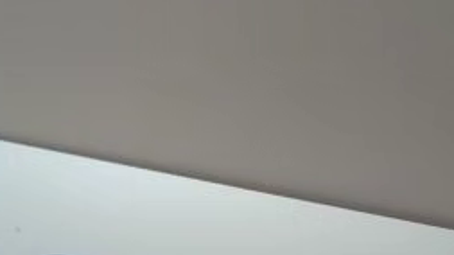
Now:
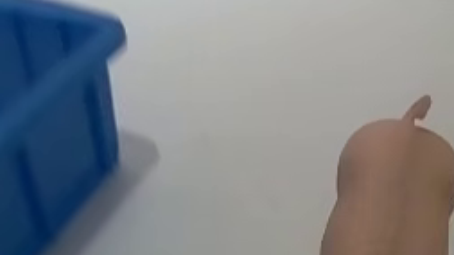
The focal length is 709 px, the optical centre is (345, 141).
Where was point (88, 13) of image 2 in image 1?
out of view
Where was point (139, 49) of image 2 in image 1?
out of view
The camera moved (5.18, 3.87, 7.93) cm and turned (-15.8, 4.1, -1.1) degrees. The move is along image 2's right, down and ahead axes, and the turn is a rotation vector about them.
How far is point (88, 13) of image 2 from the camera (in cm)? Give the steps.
Match in image 1: out of view, so can't triangulate
Depth by eye ≈ 30.6 cm
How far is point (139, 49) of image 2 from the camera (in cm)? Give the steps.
Match in image 1: out of view, so can't triangulate
Depth by eye ≈ 41.7 cm
